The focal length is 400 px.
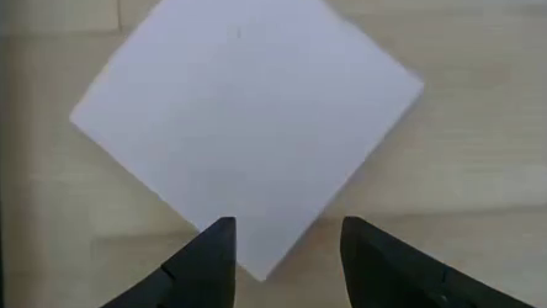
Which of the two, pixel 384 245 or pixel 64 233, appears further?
pixel 64 233

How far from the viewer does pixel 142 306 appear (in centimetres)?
5.9

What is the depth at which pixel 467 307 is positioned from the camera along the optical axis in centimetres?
6.2

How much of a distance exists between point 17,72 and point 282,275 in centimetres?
10.8

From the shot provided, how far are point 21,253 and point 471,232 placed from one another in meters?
0.143

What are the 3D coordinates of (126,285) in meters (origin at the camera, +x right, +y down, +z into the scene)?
(-0.047, 0.042, 0.122)

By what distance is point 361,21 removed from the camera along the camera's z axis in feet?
0.432

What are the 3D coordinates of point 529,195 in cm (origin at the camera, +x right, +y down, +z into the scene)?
(8.0, 1.3, 12.9)

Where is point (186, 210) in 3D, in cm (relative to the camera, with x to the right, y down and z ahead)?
(-2.7, 1.8, 12.3)

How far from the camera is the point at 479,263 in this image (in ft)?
0.416

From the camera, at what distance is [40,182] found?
12.4 cm

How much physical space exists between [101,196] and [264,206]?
0.171 ft

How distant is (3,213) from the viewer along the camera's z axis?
122mm

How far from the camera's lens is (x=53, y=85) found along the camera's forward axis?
0.414 feet

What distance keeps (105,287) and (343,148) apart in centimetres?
8.7

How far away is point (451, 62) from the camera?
0.432 ft

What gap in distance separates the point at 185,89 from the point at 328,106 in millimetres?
45

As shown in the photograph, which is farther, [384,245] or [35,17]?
[35,17]

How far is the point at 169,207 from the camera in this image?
124mm

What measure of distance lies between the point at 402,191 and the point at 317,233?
0.030 metres
